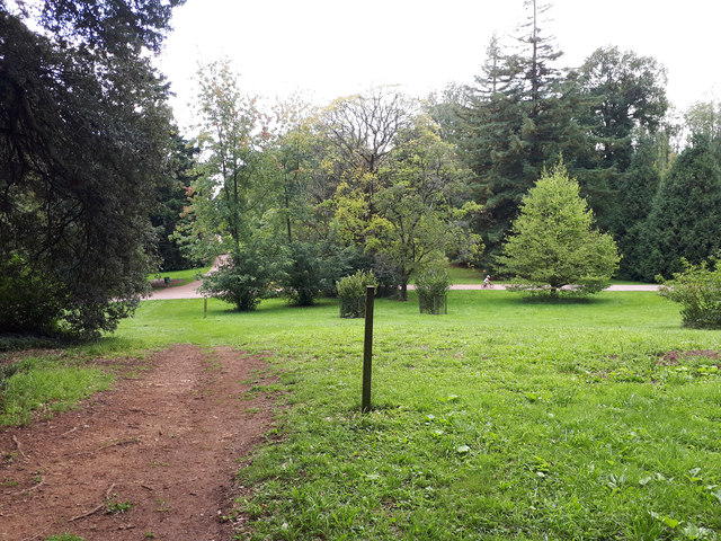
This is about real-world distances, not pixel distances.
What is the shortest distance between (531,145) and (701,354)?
31.2 meters

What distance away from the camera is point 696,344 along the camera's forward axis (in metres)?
7.02

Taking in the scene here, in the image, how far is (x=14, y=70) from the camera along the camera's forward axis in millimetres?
5855

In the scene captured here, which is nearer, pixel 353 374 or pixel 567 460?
pixel 567 460

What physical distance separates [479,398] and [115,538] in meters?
3.77

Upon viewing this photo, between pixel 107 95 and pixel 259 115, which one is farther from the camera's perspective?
pixel 259 115

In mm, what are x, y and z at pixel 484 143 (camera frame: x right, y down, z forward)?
(10202, -10387, 35594)

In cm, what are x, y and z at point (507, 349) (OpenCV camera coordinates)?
(253, 137, 748)

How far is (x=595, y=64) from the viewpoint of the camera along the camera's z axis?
140ft

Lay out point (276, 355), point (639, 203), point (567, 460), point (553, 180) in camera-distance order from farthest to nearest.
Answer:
point (639, 203) > point (553, 180) > point (276, 355) > point (567, 460)

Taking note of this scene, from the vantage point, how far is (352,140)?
88.8 feet

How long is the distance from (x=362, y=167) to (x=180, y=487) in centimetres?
2466

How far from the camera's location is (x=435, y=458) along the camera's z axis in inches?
150

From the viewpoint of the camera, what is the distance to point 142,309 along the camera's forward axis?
24641mm

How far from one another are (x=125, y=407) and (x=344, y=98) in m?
23.1

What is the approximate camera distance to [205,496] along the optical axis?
3594 mm

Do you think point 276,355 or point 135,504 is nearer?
point 135,504

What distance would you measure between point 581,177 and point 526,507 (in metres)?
35.8

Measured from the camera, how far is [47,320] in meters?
10.2

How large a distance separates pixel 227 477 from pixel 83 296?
746 centimetres

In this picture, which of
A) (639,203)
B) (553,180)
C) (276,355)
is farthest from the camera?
(639,203)

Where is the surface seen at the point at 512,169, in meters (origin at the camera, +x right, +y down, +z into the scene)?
(12.65, -8.42, 36.25)

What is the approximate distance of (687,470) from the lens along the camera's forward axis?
3277mm
